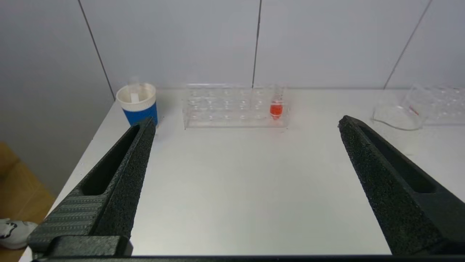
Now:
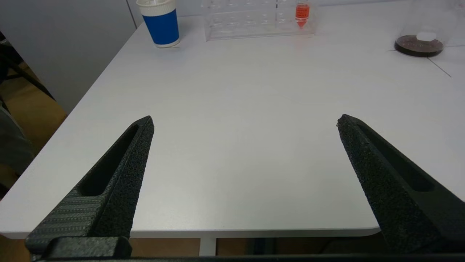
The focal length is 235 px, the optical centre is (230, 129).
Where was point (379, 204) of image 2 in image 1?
on the gripper
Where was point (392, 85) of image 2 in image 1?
[354, 203]
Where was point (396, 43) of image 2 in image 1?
hidden
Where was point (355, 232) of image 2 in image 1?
out of view
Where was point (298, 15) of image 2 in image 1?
[272, 112]
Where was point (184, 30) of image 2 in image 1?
[162, 113]
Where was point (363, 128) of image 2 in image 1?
on the gripper
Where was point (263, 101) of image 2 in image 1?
[239, 221]
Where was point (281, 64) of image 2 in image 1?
[256, 170]
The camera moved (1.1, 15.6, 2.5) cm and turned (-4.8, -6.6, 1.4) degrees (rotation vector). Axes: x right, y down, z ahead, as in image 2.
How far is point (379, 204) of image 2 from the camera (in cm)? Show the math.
Same point in image 1: it moves with the camera, so can't triangulate
Estimated depth ≈ 8.7 cm
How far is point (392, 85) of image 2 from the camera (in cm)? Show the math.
Same point in image 1: (354, 203)
Lens distortion: small
Corrected for the turn = (354, 203) rotated by (4.8, 6.6, -1.4) degrees = (389, 183)
Disparity in y = 183 - 85 = 98 px
Pixels from centre = 183 - 129 = 54 px
Depth = (focal length * move down - pixels from centre * move ahead) / disparity = (235 * 15.6 - 54 * 2.5) / 98 = (3666 - 135) / 98 = 3531 / 98 = 36.0 cm
